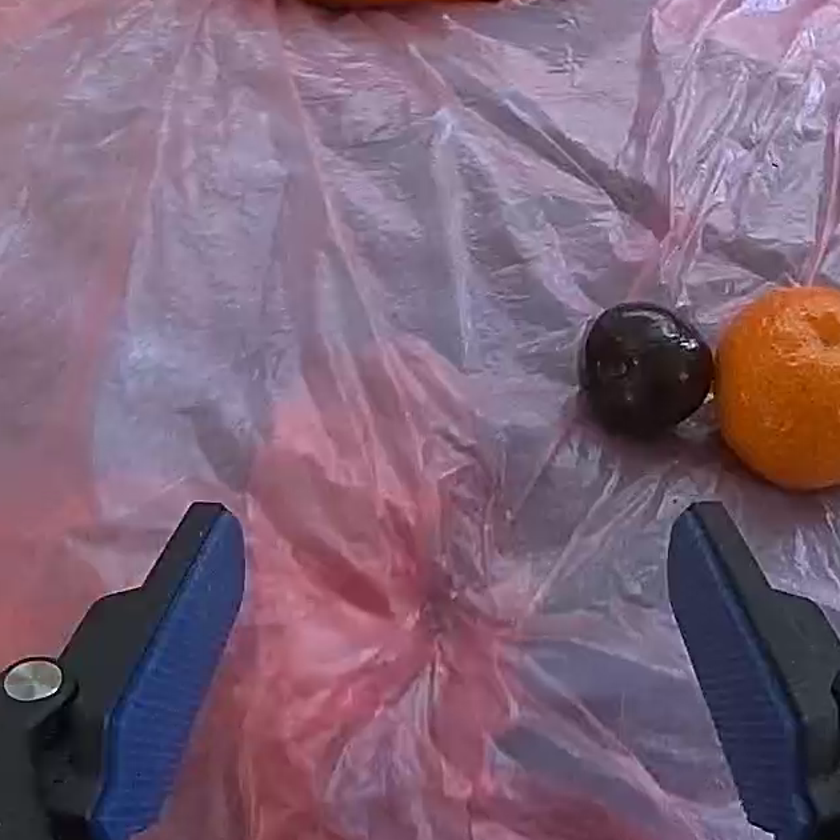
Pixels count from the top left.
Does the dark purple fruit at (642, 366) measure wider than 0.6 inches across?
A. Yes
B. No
A.
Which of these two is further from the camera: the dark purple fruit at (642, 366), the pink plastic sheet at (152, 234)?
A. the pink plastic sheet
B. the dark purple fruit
A.
